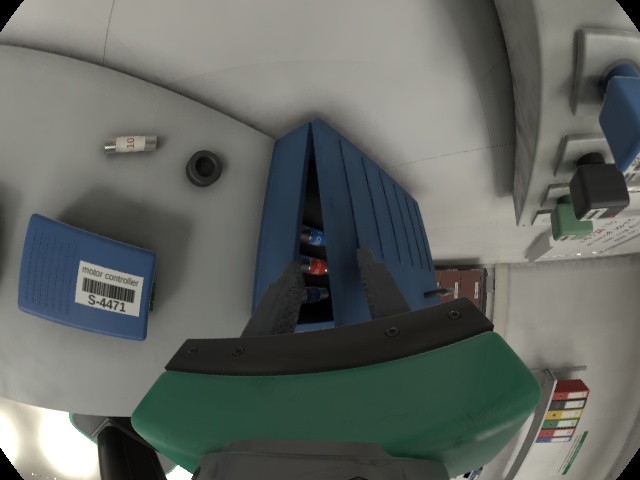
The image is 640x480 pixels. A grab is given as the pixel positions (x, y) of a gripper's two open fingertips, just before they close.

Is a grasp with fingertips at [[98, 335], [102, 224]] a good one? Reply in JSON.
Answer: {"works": true}

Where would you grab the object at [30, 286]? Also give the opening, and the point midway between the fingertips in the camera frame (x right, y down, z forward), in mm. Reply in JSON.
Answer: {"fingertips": [[84, 333], [100, 222]], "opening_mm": 89, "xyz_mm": [-176, 29, 110]}

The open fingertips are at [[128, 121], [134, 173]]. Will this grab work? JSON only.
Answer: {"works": true}

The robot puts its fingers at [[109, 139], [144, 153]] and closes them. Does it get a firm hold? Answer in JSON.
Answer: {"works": false, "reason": "too_narrow"}

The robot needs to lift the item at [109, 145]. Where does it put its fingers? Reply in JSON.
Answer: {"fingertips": [[129, 164], [131, 129]]}

